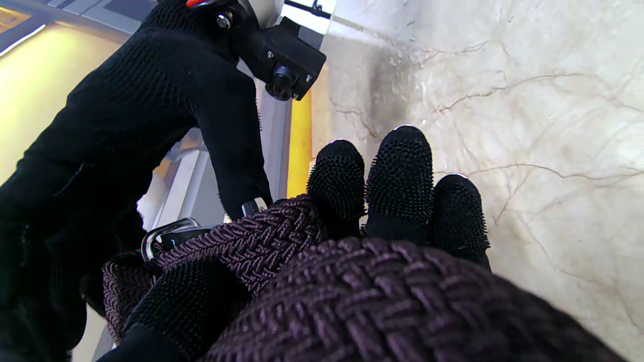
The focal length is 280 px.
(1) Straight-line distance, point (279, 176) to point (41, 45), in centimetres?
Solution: 54.7 centimetres
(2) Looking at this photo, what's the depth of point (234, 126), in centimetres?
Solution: 11.9 centimetres
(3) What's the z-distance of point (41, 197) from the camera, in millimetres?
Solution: 100 millimetres
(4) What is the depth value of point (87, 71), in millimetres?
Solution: 555 millimetres
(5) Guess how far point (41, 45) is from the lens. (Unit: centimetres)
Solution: 54.5 centimetres
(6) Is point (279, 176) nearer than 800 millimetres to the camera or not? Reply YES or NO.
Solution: YES
